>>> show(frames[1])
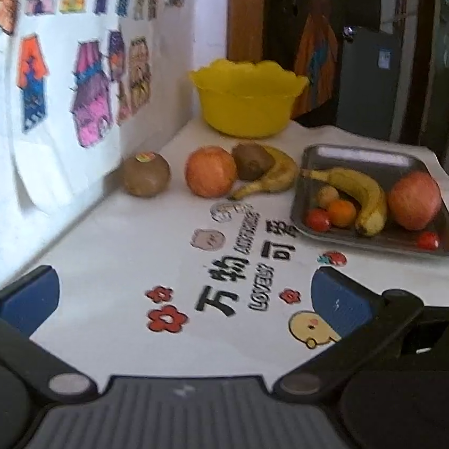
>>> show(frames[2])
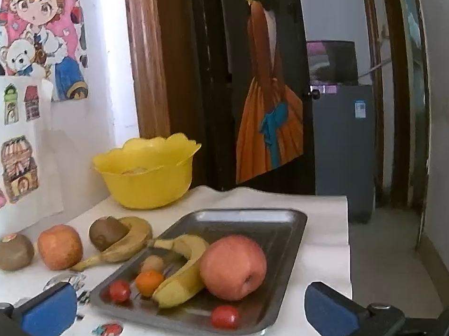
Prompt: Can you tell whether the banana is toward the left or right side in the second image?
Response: left

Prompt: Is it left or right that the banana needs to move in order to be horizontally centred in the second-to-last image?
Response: left

